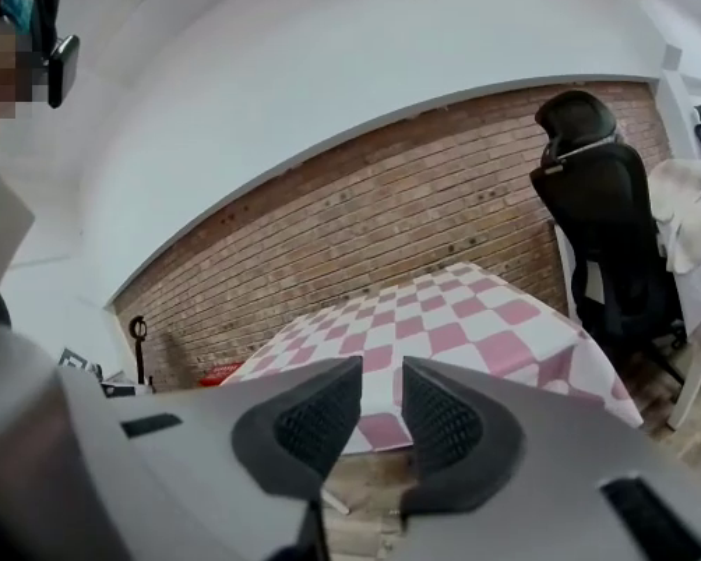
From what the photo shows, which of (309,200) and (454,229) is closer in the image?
(454,229)

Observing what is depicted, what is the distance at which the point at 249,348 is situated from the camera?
4.456 ft

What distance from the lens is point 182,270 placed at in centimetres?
137.5

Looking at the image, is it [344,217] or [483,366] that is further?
[344,217]

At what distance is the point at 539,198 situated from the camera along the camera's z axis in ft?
2.472

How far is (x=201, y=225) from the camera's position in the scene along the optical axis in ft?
4.054

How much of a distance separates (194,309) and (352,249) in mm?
1282

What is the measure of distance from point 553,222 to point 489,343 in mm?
1001

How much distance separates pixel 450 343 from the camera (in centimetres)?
34.6

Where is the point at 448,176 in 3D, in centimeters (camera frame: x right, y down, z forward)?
(45.3, -48.3, 84.5)

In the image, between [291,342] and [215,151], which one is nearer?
[291,342]

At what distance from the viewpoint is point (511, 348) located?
0.845 feet

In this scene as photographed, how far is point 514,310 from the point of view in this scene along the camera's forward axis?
330 mm

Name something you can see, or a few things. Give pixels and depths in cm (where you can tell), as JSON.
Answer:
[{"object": "cloth", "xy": [446, 317], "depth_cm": 43.8}, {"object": "black office chair", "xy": [613, 233]}]

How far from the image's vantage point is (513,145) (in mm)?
725

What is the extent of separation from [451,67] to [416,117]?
0.288 meters

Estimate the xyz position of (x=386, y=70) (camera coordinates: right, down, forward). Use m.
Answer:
(0.128, -0.918, 0.662)

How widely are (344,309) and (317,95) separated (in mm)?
957
